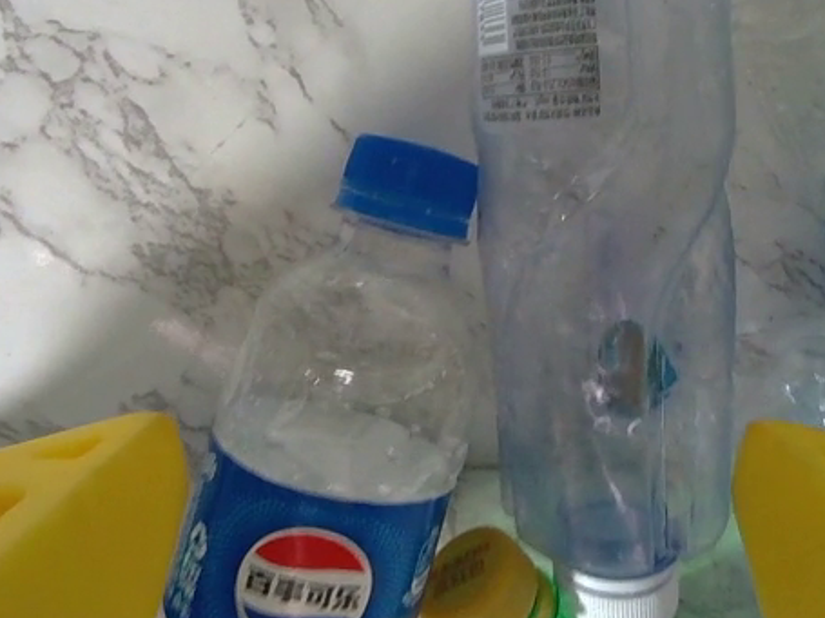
Were the blue-labelled bottle seen at x=336, y=453 and the green bottle seen at x=488, y=611 swapped, would the camera then see the blue-labelled bottle seen at x=336, y=453 to the right or left of the green bottle seen at x=488, y=611? Answer: right
Could a small rightward step, from the camera's view, help line the gripper up with the white cap seen at x=633, y=608? Answer: yes
If the arm swaps the places of the white cap seen at x=633, y=608 and the green bottle seen at x=488, y=611, which way does the white cap seen at x=633, y=608 travel in the image, right or left? Answer: left
